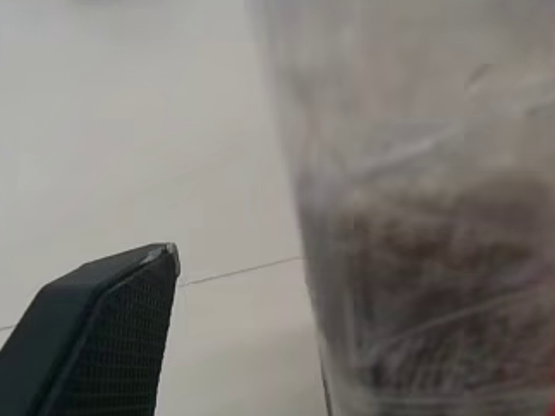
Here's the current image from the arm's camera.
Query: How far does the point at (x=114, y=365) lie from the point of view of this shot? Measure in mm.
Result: 77 mm
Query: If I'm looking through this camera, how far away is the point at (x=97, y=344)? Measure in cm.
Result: 7.3 cm
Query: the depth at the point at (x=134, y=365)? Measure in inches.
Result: 3.3 in
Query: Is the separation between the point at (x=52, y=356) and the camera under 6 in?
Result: yep
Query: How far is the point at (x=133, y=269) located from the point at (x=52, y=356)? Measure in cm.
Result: 2.1 cm
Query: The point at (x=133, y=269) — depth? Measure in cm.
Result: 8.7 cm
